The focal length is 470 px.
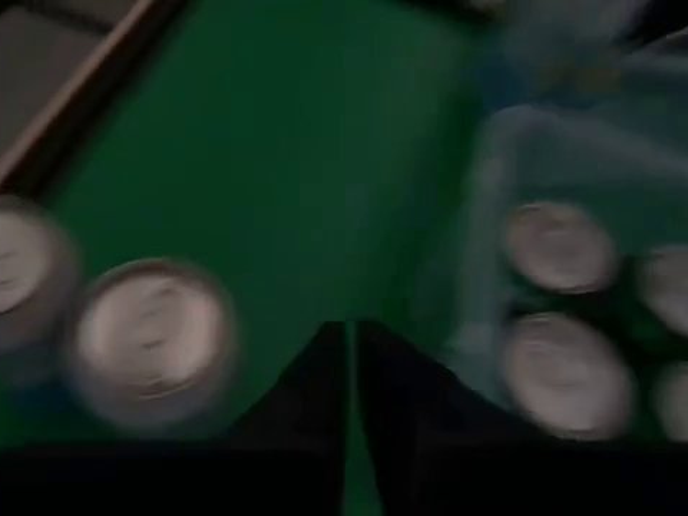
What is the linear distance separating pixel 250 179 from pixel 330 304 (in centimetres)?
12.0

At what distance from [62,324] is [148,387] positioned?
55 millimetres

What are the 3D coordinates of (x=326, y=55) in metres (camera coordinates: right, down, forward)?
(-0.019, -0.203, 0.467)

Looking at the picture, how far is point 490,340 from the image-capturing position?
16.7 cm

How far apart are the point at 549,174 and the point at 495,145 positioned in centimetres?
5.4

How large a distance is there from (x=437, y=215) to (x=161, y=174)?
0.226 m

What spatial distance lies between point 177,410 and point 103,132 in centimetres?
27.0

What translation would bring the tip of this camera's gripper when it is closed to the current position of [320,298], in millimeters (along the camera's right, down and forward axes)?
(-18, 8, 218)

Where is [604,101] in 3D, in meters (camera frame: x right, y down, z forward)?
(0.294, -0.178, 0.553)

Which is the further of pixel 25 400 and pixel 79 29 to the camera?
pixel 79 29

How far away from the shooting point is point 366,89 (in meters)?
0.456

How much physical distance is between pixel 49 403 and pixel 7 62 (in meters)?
1.624

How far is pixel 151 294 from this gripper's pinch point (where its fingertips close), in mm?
96

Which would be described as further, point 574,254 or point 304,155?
point 304,155

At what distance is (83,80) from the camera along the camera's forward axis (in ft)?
1.161

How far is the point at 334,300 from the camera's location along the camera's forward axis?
331mm

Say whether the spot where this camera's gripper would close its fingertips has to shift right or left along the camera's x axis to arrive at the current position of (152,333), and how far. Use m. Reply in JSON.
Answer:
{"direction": "left", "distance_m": 0.070}

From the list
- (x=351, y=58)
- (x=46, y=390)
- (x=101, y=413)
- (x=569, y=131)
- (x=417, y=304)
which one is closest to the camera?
(x=101, y=413)

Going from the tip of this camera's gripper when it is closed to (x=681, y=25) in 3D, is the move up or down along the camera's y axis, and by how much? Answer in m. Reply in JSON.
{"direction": "up", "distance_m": 0.130}

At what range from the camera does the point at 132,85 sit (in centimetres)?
38.0

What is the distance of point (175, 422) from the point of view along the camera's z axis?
0.566 feet

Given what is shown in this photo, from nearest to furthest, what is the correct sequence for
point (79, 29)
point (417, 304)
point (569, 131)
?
point (569, 131) < point (417, 304) < point (79, 29)

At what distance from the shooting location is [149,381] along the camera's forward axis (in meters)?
0.156

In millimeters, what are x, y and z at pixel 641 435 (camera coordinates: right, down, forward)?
(126, 76, 207)

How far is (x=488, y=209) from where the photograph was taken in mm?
202

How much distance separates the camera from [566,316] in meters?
0.223
